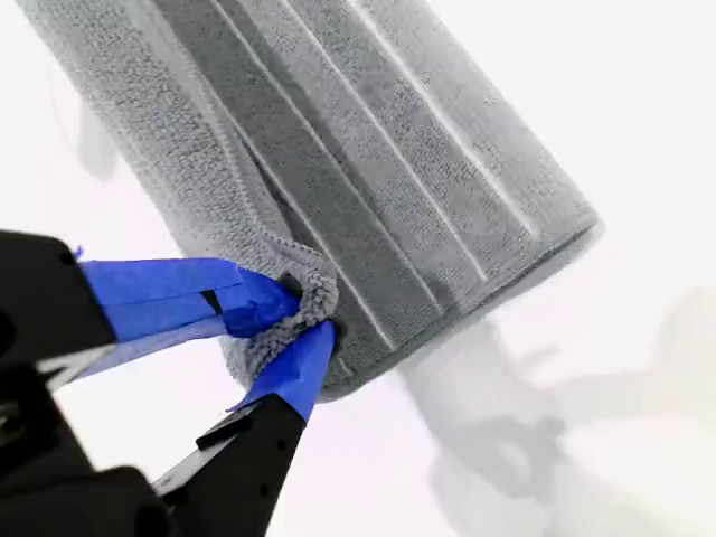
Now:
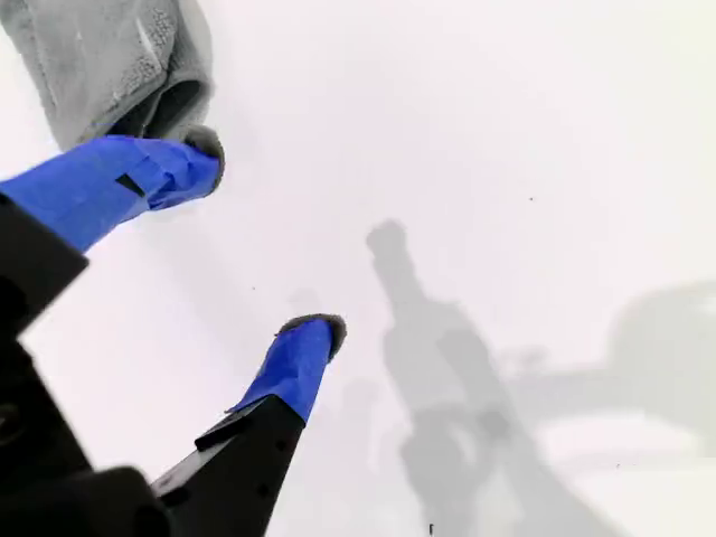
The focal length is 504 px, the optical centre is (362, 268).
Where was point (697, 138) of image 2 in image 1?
out of view
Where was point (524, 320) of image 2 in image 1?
out of view
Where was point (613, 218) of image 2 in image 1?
out of view
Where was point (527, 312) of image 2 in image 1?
out of view
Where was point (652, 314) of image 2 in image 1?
out of view
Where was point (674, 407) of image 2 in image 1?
out of view
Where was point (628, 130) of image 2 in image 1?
out of view
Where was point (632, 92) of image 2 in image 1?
out of view
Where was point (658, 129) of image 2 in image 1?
out of view
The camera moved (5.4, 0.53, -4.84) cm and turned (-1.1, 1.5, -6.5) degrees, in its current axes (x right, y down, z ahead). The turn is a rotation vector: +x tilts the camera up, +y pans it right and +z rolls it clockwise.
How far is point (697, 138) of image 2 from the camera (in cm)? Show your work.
In image 1: out of view, so can't triangulate
Estimated depth ≈ 16.0 cm
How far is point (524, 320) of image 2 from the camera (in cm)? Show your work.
In image 1: out of view, so can't triangulate
Estimated depth ≈ 20.0 cm
